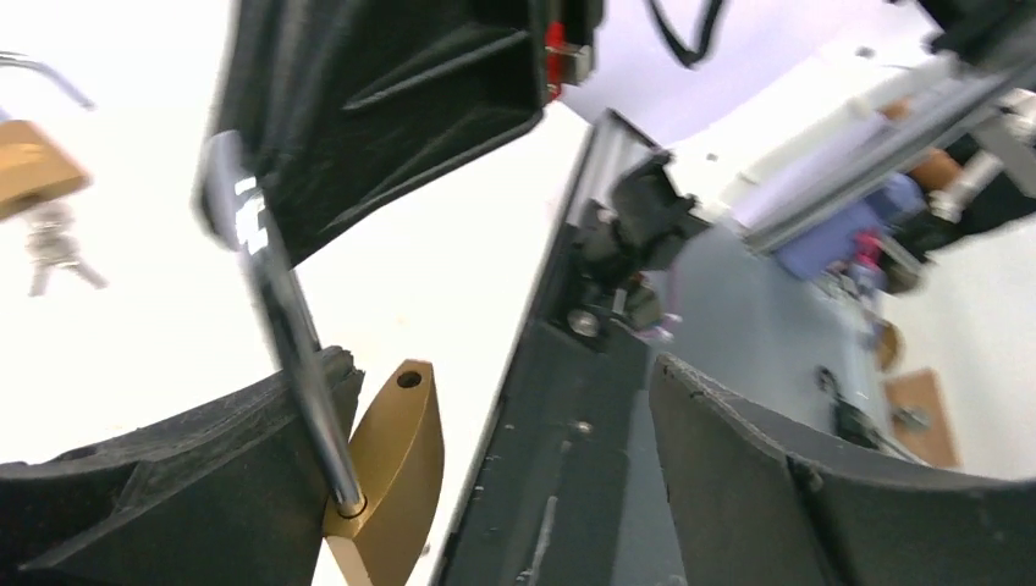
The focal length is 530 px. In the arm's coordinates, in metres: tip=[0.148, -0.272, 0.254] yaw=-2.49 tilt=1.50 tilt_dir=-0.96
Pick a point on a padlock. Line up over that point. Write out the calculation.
Padlock: at (40, 173)
Where the gripper would land: (300, 519)
Offset right in the picture: about -0.202 m
Offset up in the picture: about 0.170 m
Picture right, in the arm's axes = (cos(yaw), sin(yaw)) = (cos(-2.49), sin(-2.49)) = (-0.795, -0.606)
Picture up, in the arm's axes = (-sin(yaw), cos(yaw)) = (0.606, -0.795)
Move = offset right * picture right + offset up * picture up = -0.202 * (-0.795, -0.606) + 0.170 * (0.606, -0.795) = (0.264, -0.013) m
Target = tip + move = (0.148, -0.272) + (0.264, -0.013) = (0.412, -0.285) m
Length of the move = sqrt(0.264^2 + (-0.013)^2) = 0.264 m
Already lined up (within 0.02 m)? 0.264 >= 0.02, so no
